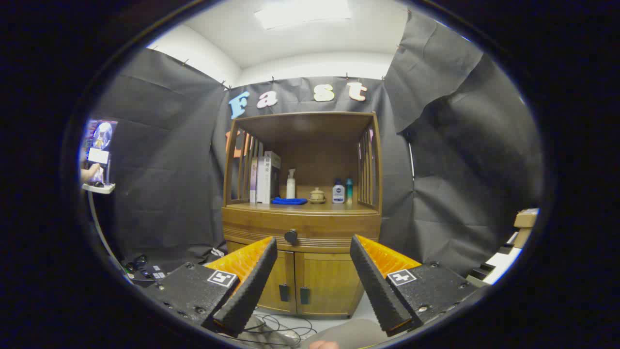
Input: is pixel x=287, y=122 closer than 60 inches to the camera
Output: yes
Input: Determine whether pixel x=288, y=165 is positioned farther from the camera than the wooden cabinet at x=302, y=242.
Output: yes
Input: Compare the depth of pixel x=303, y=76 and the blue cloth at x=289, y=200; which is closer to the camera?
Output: the blue cloth at x=289, y=200
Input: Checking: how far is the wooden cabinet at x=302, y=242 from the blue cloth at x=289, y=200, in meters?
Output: 0.27 meters
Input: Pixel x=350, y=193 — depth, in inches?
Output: 31 inches
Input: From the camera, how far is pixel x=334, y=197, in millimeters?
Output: 774 millimeters
